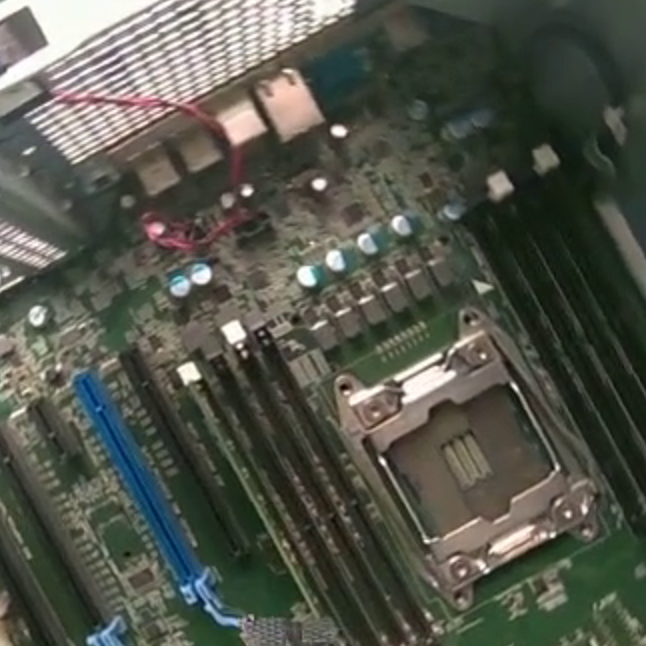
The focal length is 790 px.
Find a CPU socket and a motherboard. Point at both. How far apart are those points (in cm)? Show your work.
CPU socket: at (461, 441), depth ~ 31.2 cm
Motherboard: at (395, 411), depth ~ 30.9 cm
Offset across the image ~ 3.0 cm
Depth offset = 31.2 - 30.9 = 0.3 cm
Total distance = sqrt(offset across the image**2 + depth offset**2) = sqrt(3.0**2 + 0.3**2) = 3.0 cm
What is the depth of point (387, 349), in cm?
31.3
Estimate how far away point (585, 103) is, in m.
0.28
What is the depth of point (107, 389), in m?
0.32
